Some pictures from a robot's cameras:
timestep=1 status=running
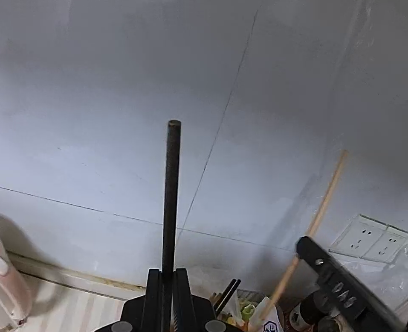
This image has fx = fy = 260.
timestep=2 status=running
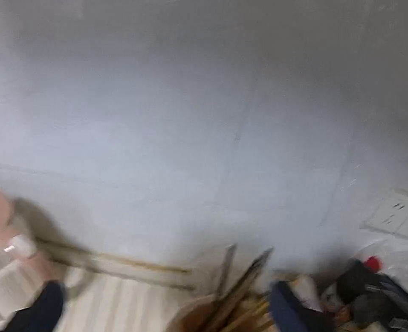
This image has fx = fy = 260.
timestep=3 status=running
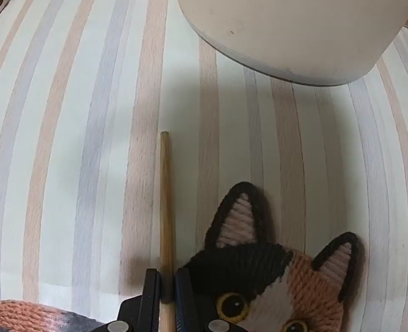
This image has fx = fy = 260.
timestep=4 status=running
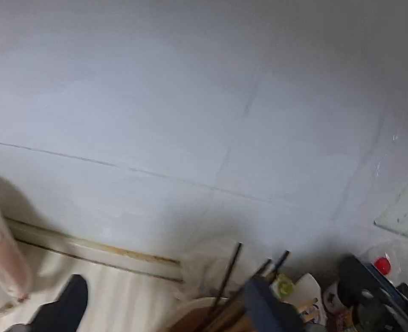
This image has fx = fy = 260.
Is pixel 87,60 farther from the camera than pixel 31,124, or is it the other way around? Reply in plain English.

Given pixel 87,60 and pixel 31,124, the farther one from the lens is pixel 31,124.

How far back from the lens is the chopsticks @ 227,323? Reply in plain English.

The chopsticks @ 227,323 appears at a camera distance of 8.7 inches.

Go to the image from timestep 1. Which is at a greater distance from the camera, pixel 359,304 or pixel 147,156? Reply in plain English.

Out of pixel 359,304 and pixel 147,156, the one further from the camera is pixel 147,156.

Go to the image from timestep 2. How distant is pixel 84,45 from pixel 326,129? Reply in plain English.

The segment joining pixel 326,129 and pixel 84,45 has a length of 11.4 inches.

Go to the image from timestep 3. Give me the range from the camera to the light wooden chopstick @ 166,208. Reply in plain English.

The z-distance from the camera to the light wooden chopstick @ 166,208 is 5.0 inches.

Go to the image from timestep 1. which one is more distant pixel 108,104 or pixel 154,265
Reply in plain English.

Between pixel 108,104 and pixel 154,265, the more distant from the lens is pixel 154,265.

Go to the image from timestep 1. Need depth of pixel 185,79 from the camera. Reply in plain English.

The depth of pixel 185,79 is 10.0 inches.

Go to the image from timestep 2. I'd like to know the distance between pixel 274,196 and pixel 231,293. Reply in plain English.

The straight-line distance between pixel 274,196 and pixel 231,293 is 6.1 inches.

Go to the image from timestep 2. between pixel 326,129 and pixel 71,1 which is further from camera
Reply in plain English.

As for pixel 326,129 and pixel 71,1, the farther away is pixel 326,129.

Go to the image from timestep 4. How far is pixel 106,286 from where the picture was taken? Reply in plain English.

Seen from the camera, pixel 106,286 lies at a depth of 15.4 inches.

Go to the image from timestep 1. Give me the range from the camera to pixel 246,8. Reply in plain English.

Pixel 246,8 lies at roughly 8.5 inches from the camera.

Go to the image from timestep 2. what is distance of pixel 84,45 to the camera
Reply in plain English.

Pixel 84,45 appears at a camera distance of 9.3 inches.

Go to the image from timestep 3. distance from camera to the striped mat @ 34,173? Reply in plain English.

From the lens, the striped mat @ 34,173 is about 5.2 inches away.

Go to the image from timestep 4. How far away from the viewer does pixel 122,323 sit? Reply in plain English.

The distance from the camera to pixel 122,323 is 13.8 inches.

